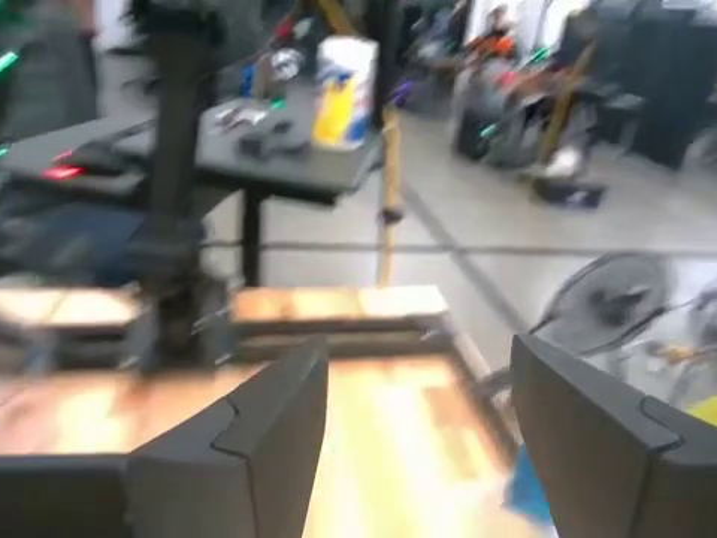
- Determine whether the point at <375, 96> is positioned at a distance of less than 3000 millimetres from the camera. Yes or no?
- Yes
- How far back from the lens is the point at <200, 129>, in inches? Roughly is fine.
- 21 inches
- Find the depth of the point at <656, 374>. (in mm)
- 2124 millimetres
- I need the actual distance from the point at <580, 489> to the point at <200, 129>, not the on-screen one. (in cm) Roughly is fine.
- 54 centimetres
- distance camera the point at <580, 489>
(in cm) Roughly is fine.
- 8 centimetres
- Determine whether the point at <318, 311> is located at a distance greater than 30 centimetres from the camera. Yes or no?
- Yes
